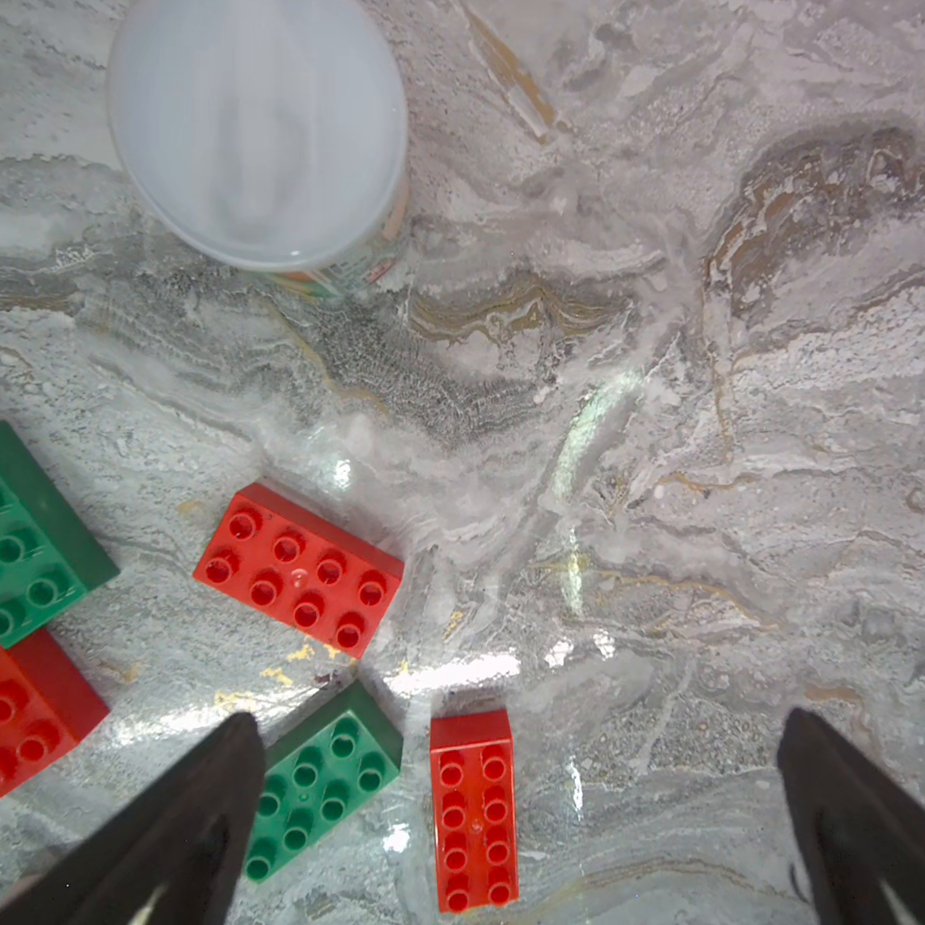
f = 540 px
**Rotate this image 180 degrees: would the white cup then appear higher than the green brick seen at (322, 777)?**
No

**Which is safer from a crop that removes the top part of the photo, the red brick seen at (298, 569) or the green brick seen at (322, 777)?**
The green brick

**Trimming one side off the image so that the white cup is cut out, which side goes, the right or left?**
Left

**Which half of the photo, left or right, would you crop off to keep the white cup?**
Right

